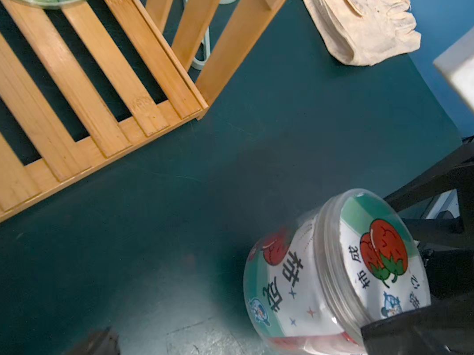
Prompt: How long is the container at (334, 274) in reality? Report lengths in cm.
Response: Looks like 10.9 centimeters.

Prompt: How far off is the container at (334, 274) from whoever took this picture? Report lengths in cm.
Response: Looks like 14.9 centimeters.

